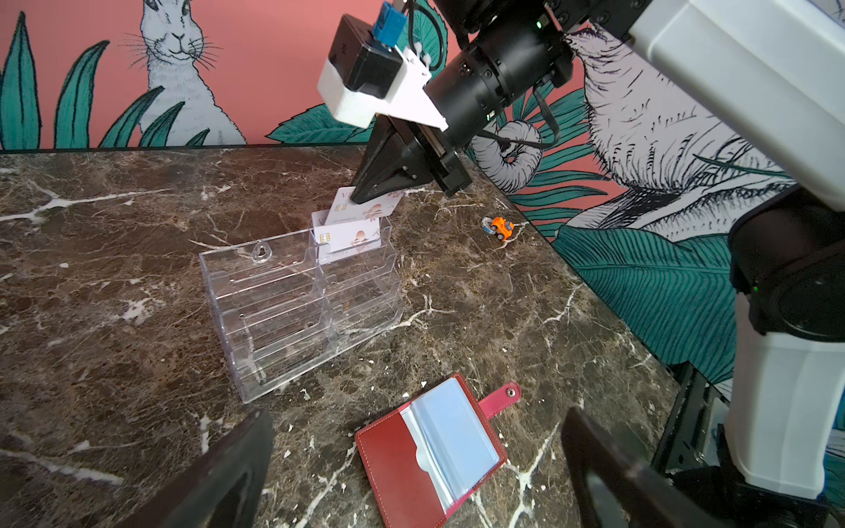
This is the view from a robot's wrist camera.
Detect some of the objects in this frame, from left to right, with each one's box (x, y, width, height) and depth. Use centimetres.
- red card holder: [356, 374, 165, 154], 28.2 cm
- orange toy car: [482, 217, 32, 24], 60.9 cm

